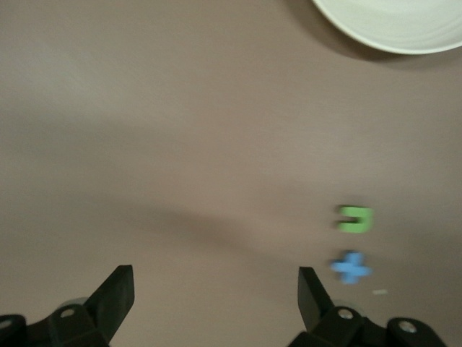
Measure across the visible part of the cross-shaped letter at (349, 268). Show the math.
True size ≈ 2.6 cm
Edge pixels: (339, 275), (363, 260)
Size in the image = √((363 − 339)² + (275 − 260)²) = 28 px
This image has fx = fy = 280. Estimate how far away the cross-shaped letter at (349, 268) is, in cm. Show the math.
Distance from the camera = focal length × true size / size in the image = 280 × 2.6 / 28 = 26.0 cm
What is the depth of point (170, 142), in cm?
24.1
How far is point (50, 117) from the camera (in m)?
0.238
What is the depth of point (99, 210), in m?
0.247
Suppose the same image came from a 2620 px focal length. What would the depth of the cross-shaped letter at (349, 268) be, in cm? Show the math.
Distance from the camera = focal length × true size / size in the image = 2620 × 2.6 / 28 = 243.3 cm
